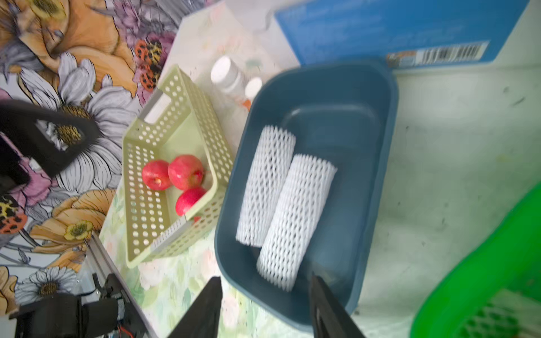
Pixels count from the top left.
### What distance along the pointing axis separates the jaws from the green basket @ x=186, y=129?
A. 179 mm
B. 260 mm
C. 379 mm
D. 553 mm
C

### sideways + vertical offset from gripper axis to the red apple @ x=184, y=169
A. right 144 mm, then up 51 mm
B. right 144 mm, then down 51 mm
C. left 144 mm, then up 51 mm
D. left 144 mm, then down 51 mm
D

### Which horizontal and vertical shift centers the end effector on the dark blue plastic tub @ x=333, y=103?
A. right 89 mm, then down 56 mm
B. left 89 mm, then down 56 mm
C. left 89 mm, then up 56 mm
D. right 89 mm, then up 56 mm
D

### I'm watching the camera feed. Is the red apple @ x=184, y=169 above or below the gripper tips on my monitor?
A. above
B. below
A

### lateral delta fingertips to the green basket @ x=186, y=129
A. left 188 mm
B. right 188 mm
A

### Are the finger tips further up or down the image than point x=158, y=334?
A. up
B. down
A

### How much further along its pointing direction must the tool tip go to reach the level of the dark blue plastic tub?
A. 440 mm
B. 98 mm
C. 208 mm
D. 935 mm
C

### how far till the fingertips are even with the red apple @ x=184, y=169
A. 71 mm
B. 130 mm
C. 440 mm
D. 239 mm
D

